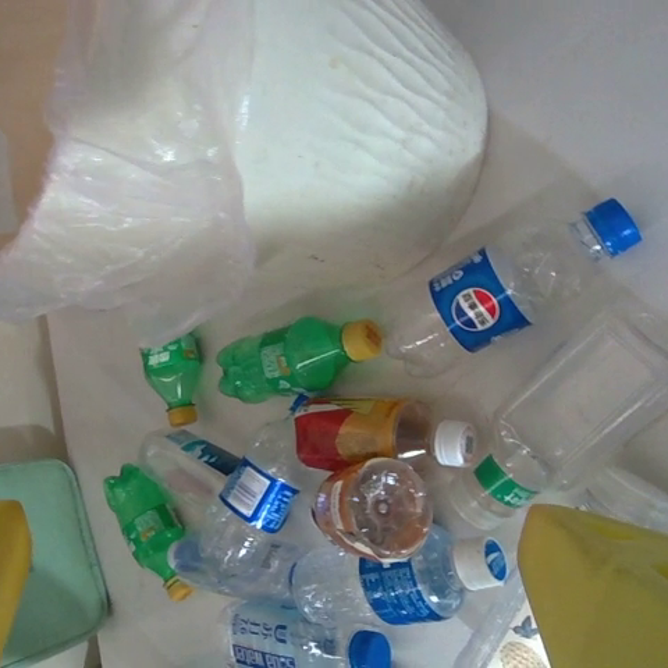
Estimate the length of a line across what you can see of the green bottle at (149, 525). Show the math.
Real size ≈ 16.0 cm
Edges: (121, 468), (185, 596)
Size in the image = √((185 − 121)² + (596 − 468)²) = 143 px
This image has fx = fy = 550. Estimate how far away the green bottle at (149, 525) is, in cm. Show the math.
Distance = focal length × real size / size in the image = 550 × 16.0 / 143 = 61.5 cm
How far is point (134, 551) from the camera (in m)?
0.598
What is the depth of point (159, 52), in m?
0.174
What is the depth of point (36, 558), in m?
0.721
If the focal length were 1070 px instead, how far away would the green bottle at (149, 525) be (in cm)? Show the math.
Distance = focal length × real size / size in the image = 1070 × 16.0 / 143 = 119.7 cm
